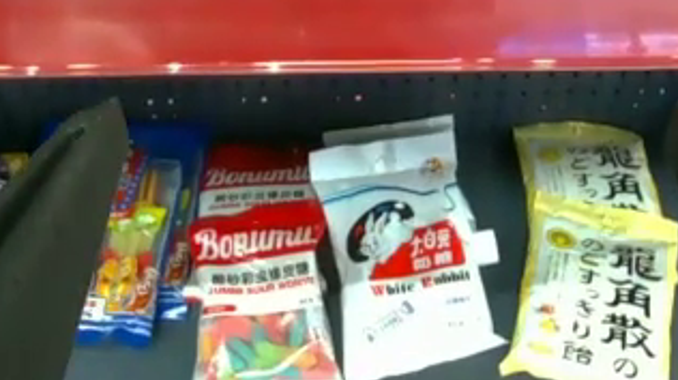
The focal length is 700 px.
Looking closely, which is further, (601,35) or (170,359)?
(170,359)

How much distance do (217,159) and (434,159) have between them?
0.228 metres

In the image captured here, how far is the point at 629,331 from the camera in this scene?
600mm

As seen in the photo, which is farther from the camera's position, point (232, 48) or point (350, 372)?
point (350, 372)

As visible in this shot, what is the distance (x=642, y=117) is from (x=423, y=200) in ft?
0.908

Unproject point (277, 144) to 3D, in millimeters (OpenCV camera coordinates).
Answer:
(-64, -47, 749)

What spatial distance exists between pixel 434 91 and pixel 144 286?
0.340m

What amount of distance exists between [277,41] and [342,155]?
395 millimetres

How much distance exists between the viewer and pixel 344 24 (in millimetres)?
274

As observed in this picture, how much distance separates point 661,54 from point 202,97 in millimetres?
529

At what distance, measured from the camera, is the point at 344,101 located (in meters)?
0.737

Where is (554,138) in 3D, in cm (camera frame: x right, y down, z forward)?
(22.5, -5.4, 73.8)

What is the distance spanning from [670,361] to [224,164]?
453mm

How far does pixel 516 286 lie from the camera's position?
647mm

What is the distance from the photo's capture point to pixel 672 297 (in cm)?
62.3

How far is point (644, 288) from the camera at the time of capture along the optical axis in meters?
0.625

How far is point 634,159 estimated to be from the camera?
2.348 feet

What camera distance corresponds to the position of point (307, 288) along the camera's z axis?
0.616 m

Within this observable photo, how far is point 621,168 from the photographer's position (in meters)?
0.710

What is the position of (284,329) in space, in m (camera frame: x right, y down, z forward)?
(-0.046, 0.118, 0.611)

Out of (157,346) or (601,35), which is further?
(157,346)
